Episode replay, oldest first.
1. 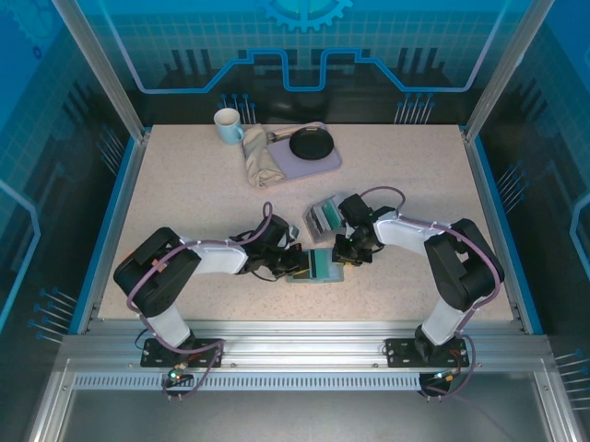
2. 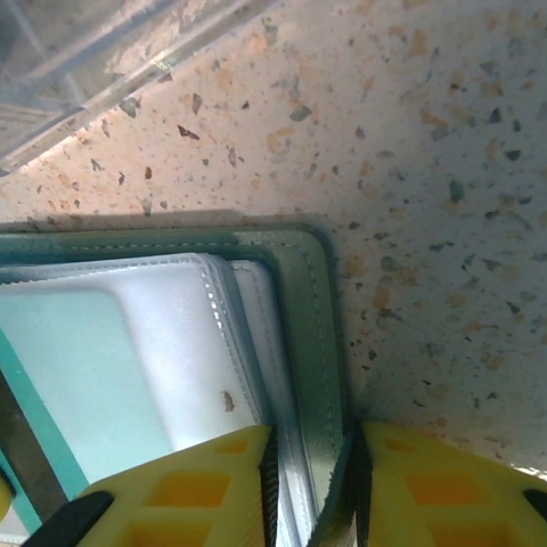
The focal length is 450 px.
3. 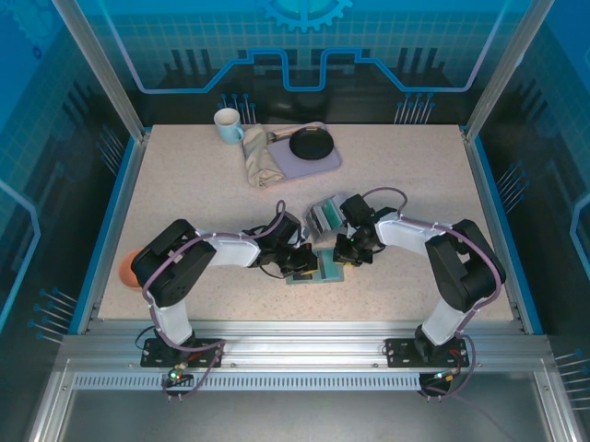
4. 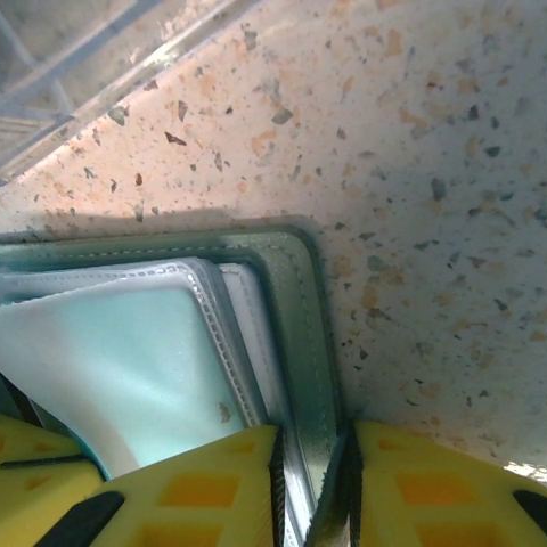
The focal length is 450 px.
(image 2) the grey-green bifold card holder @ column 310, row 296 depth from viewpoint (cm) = 7.9
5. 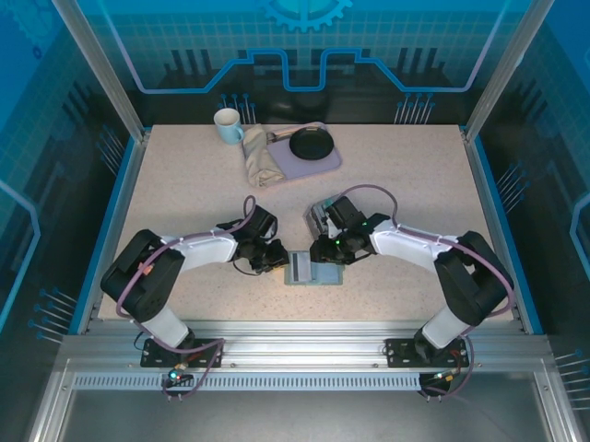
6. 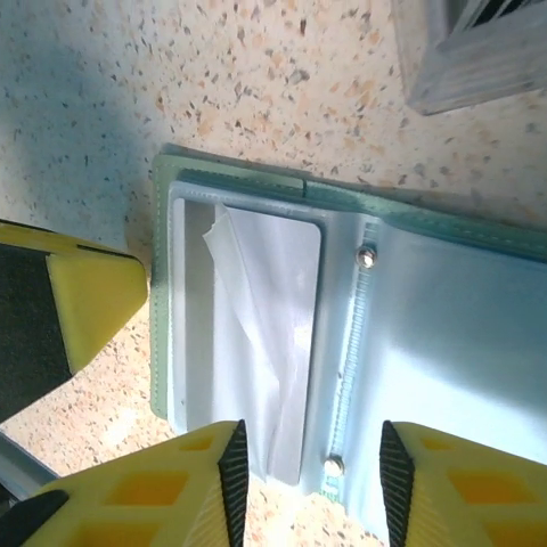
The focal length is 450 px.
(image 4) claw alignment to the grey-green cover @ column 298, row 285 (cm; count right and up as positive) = [-0.3, 3.6]
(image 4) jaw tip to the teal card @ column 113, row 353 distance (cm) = 4.6
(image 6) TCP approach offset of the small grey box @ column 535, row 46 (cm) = 3.6
